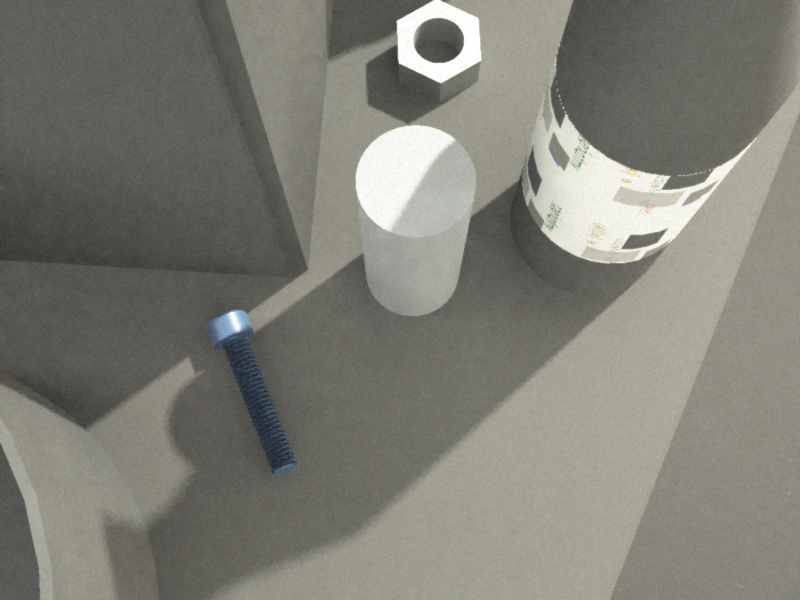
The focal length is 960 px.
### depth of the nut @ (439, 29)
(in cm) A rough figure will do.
Roughly 39 centimetres from the viewpoint.

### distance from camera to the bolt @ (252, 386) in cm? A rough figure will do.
Looks like 35 centimetres.

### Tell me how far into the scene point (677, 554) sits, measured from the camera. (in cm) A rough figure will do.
That's 114 centimetres.

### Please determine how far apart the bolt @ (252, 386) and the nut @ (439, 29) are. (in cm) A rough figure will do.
Close to 16 centimetres.

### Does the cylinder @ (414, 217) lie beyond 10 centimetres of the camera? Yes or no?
Yes

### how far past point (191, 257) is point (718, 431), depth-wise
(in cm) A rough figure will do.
Roughly 83 centimetres.

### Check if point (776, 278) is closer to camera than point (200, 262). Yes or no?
No

